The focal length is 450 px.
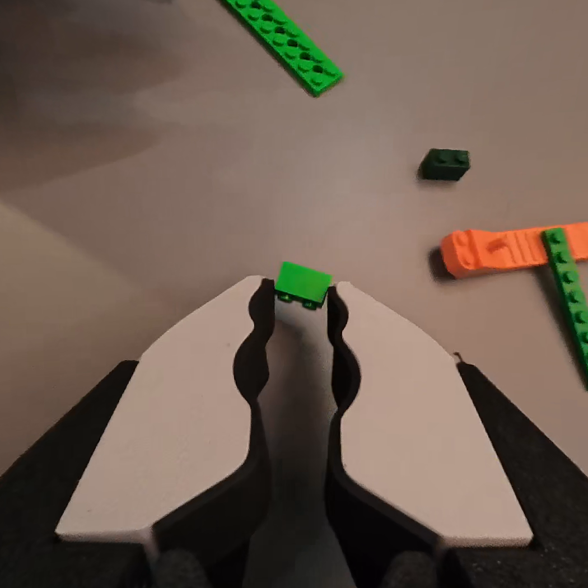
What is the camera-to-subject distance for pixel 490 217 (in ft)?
0.61

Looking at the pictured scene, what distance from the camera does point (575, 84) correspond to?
0.712ft

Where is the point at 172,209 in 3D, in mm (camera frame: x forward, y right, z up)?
(170, -45, 30)

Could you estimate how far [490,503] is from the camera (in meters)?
0.07

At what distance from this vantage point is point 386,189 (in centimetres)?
18.5

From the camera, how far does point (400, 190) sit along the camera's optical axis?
0.609 feet

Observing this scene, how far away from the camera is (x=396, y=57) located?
207 millimetres

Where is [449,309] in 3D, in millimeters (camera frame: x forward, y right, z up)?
(172, 60, -7)

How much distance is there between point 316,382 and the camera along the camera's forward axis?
6.13 inches

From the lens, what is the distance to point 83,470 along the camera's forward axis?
7.0 cm

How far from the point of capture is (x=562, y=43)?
224 millimetres
